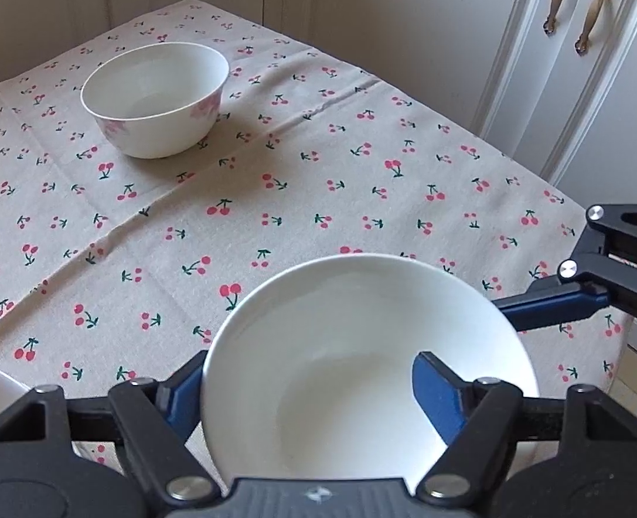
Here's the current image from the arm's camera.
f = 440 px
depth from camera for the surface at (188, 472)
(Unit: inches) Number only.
2.5

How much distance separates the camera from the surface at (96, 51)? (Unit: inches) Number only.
15.7

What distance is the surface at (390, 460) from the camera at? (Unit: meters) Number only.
0.150

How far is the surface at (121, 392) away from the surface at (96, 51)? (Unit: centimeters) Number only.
44.9

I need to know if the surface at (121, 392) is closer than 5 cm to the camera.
No

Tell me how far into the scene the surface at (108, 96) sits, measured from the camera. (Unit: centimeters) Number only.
29.4

